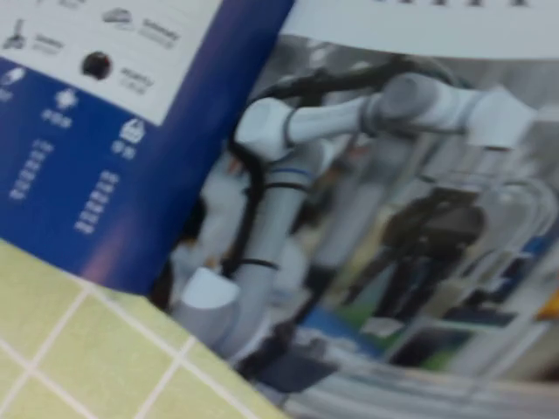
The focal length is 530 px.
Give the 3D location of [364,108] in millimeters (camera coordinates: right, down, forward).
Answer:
(34, -44, 206)

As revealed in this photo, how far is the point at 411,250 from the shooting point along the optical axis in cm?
20.0

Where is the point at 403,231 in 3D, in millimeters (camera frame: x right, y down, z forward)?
(48, 4, 201)

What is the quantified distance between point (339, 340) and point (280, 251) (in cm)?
4.1

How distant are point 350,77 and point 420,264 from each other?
0.08m

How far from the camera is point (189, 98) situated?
0.20 meters

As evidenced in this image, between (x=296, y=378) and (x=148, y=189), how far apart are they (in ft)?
0.30

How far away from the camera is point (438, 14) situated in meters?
0.21

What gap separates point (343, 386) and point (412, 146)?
95 millimetres

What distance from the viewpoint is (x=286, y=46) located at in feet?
0.71

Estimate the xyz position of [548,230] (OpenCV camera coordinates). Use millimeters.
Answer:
(96, 3, 190)

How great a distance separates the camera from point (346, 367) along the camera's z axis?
201 millimetres

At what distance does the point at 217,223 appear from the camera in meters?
0.22

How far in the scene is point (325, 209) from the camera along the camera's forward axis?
0.21 meters

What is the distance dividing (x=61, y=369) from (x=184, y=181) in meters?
0.10

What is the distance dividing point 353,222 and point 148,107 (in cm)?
8.9

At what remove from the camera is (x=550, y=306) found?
188mm

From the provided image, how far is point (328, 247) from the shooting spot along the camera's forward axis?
20.7 centimetres
